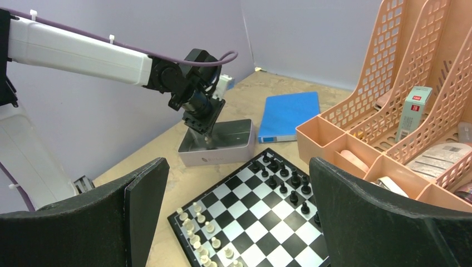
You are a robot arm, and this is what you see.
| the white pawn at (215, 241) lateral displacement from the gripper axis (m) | left by 0.043 |
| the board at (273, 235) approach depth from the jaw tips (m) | 0.049 |
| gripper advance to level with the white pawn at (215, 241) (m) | 0.041 |
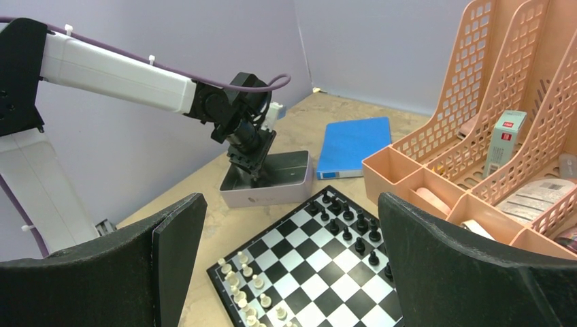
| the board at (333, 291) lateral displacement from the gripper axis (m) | right by 0.059 |
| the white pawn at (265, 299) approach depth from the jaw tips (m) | 0.040 |
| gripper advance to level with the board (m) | 0.046 |
